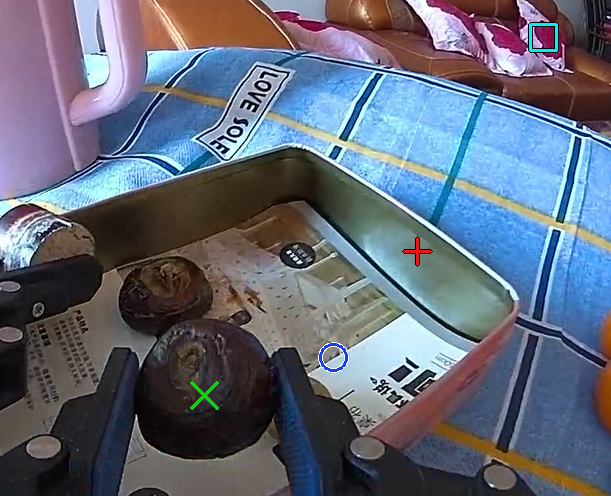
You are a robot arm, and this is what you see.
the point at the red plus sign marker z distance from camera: 8.2 in
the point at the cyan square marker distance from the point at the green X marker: 119.3 in
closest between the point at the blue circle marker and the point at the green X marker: The point at the green X marker
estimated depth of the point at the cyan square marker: 92.2 in
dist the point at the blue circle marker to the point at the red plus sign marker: 2.4 in
